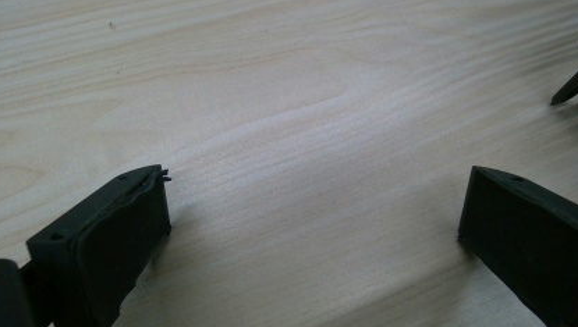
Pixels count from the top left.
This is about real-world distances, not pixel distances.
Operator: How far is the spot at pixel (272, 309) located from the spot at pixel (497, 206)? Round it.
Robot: Roughly 7 cm in a straight line.
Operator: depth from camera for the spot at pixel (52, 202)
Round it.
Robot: Estimated at 10 cm.
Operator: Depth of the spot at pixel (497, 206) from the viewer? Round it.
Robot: Depth: 7 cm.
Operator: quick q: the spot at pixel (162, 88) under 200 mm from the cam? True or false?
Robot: true
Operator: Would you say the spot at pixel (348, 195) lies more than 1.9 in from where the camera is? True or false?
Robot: true
